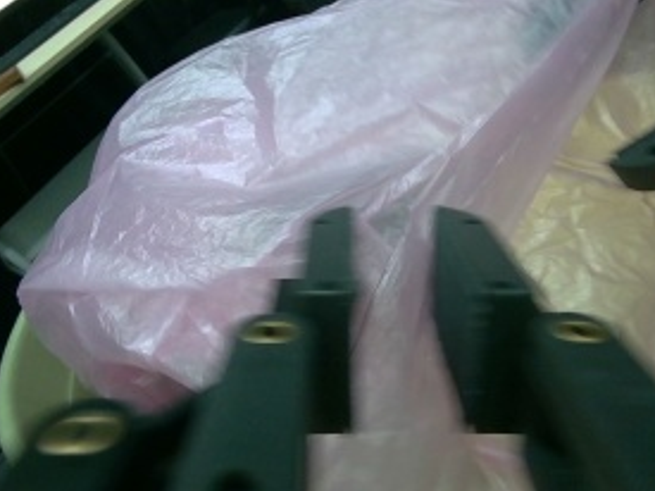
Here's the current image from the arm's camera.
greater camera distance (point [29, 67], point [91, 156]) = point [91, 156]
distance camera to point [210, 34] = 1.93 m
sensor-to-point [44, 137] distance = 1.86 m
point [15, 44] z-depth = 1.68 m
